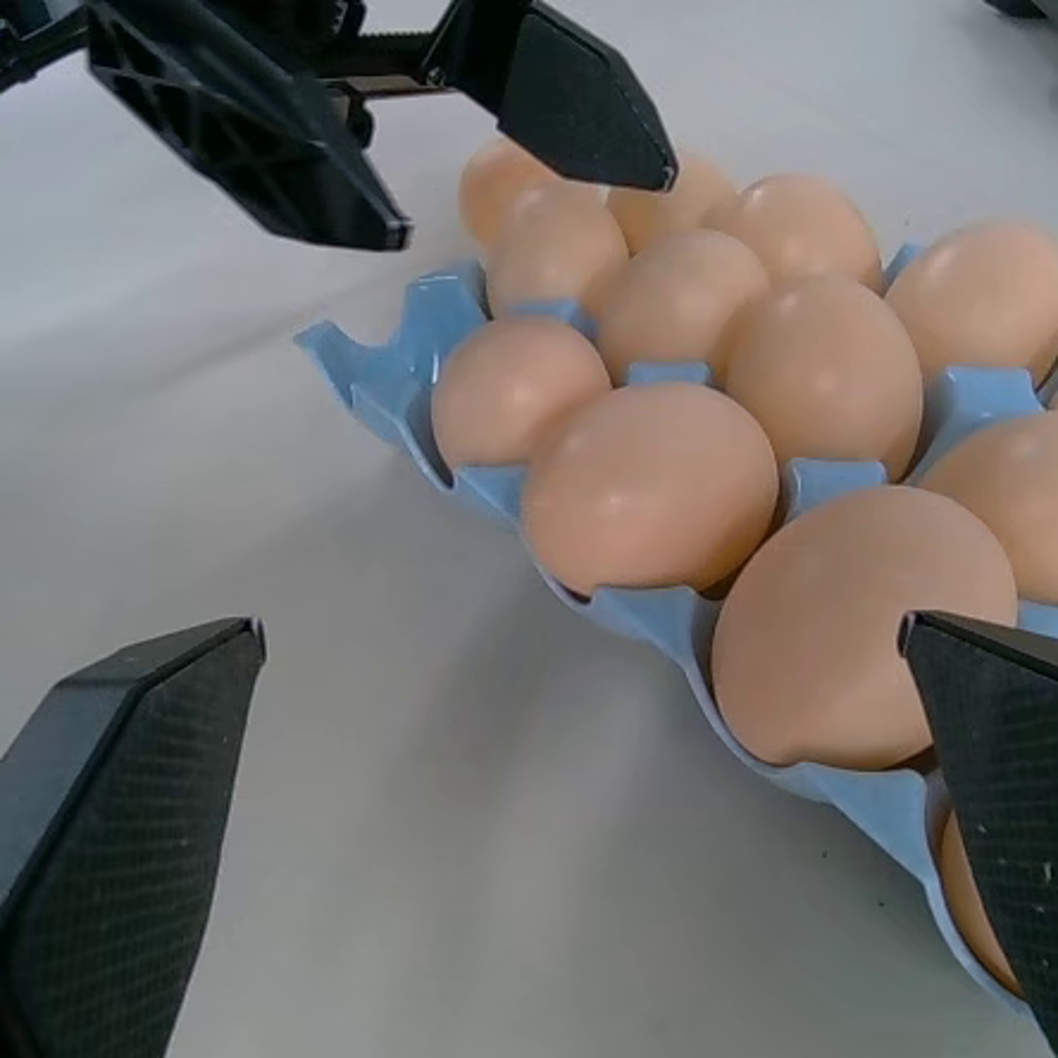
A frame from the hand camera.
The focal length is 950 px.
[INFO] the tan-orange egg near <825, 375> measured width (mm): 35
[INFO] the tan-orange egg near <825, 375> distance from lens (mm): 169
